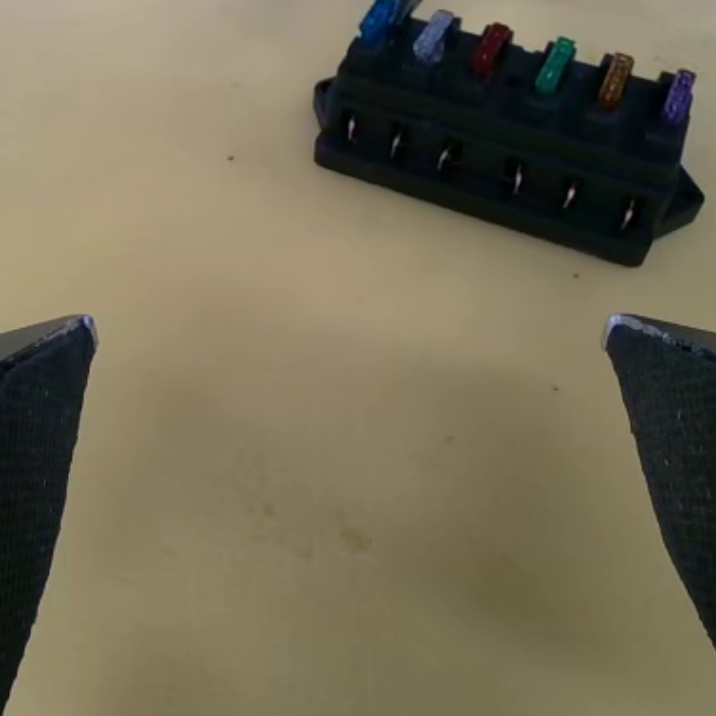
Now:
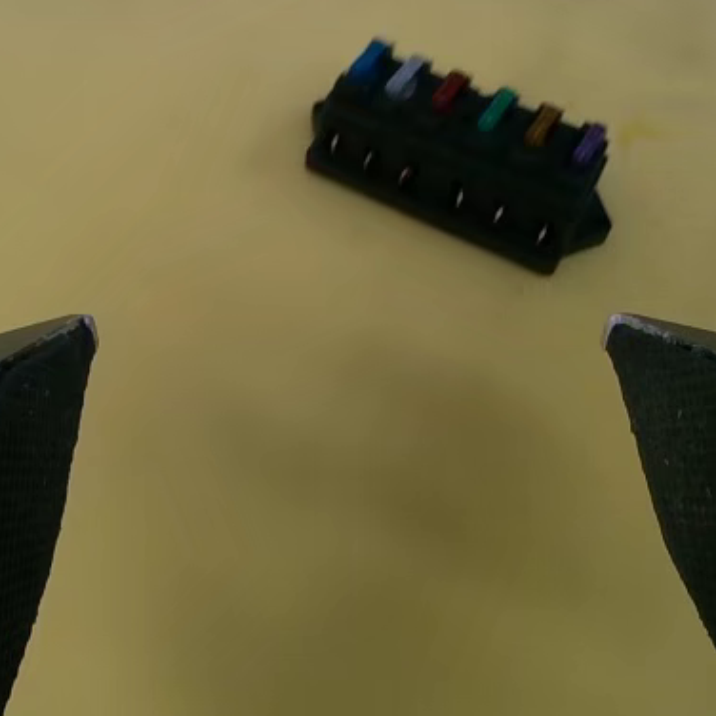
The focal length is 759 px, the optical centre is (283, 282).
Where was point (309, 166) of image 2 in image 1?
[318, 158]
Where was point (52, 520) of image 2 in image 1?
on the gripper
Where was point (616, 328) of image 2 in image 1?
on the gripper
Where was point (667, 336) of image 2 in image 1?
on the gripper
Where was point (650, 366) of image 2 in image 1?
on the gripper
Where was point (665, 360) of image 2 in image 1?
on the gripper
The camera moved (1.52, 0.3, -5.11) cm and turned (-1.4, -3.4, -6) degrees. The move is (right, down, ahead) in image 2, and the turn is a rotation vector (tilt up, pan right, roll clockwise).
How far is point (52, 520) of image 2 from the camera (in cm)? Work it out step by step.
Same point in image 1: it moves with the camera, so can't triangulate
Depth ≈ 8.5 cm
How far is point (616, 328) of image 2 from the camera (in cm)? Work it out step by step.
Same point in image 1: it moves with the camera, so can't triangulate
Depth ≈ 10.4 cm
